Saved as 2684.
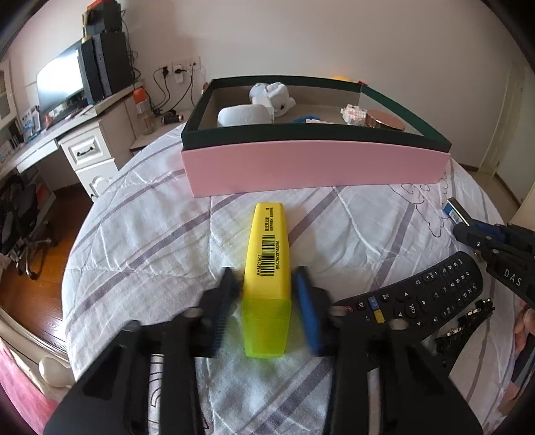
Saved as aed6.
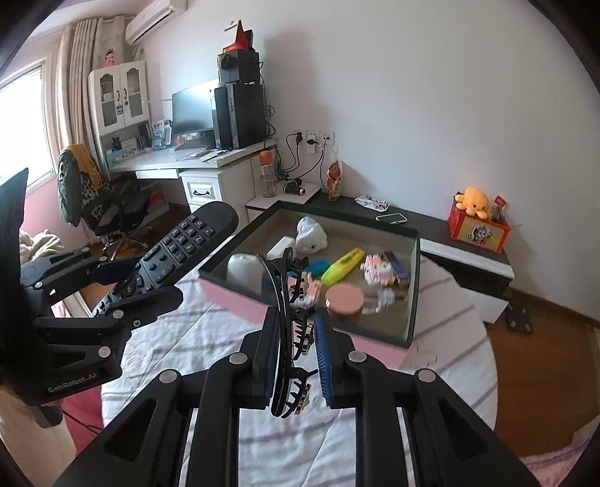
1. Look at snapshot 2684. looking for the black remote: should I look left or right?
right
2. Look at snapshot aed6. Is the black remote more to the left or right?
left
